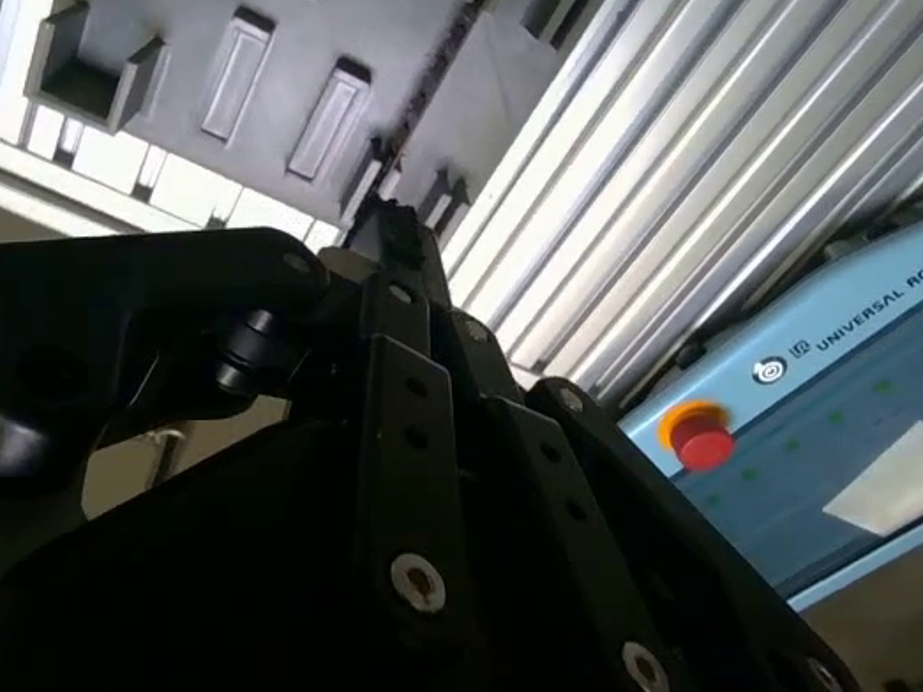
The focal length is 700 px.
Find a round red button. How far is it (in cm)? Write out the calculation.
Pixel: (701, 442)
Edge pixels: (687, 418), (717, 465)
Size in pixels = sqrt((717 - 687)**2 + (465 - 418)**2) = 56 px
Real size ~ 2.9 cm
Distance = focal length * real size / size in pixels = 700 * 2.9 / 56 = 36.2 cm
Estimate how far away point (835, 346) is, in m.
0.35
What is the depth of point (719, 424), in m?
0.35
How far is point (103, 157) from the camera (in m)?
0.34
